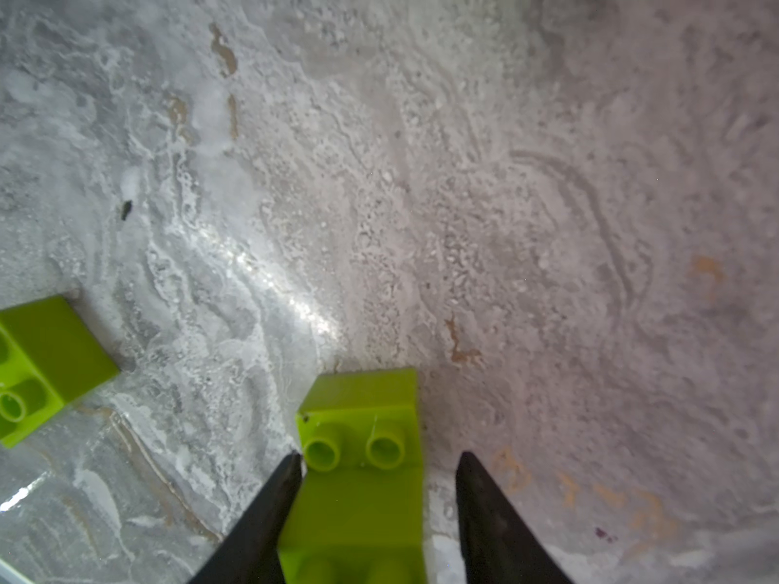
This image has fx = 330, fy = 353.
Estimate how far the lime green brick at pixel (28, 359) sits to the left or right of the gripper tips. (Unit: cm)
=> 10.1 left
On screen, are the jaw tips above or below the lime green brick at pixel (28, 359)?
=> below
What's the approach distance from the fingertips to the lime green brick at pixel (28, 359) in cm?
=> 1.2
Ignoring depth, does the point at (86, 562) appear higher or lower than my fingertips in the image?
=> lower
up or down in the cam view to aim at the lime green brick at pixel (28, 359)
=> up
